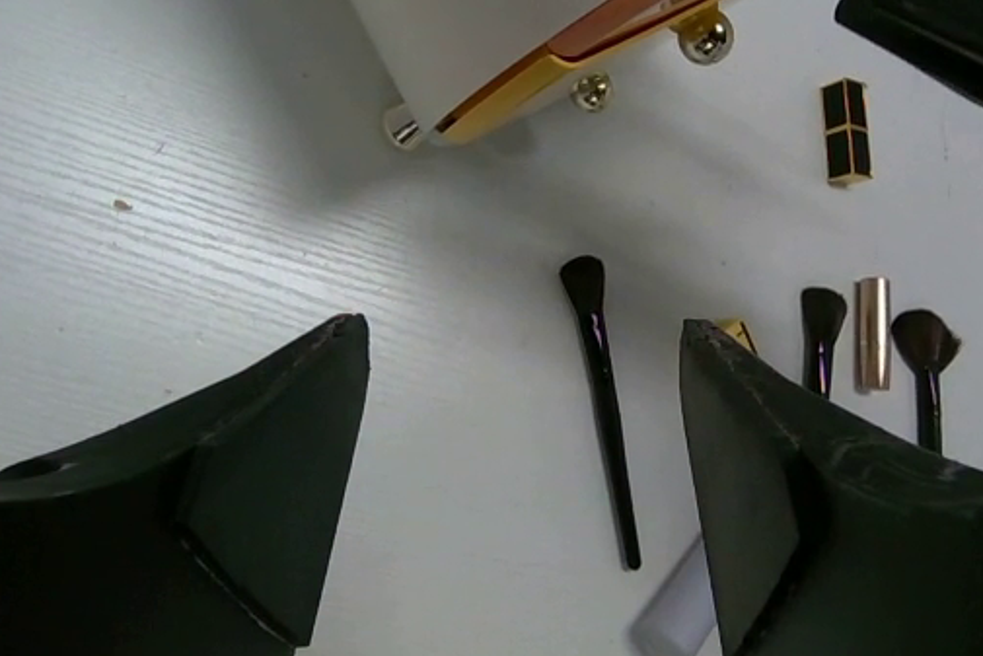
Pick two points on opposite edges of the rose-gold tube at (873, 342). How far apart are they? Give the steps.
Real size: about 8.0 cm
Endpoints: (873, 277), (873, 390)
Size in the image = 390 - 277 = 113 px
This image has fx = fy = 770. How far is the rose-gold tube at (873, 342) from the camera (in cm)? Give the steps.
Distance from the camera = focal length * real size / size in the image = 770 * 8.0 / 113 = 54.5 cm
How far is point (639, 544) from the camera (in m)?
0.42
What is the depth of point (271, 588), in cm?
10.1
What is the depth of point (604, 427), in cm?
41.8
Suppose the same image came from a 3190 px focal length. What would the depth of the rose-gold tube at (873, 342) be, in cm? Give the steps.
Distance from the camera = focal length * real size / size in the image = 3190 * 8.0 / 113 = 225.8 cm
